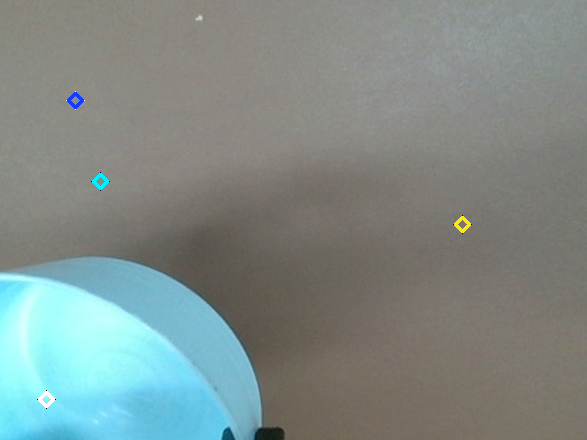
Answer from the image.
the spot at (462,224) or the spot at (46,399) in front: The spot at (46,399).
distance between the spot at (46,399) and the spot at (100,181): 0.256 metres.
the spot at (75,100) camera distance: 0.418 metres.
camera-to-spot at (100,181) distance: 0.428 metres.
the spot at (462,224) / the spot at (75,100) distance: 0.301 metres.
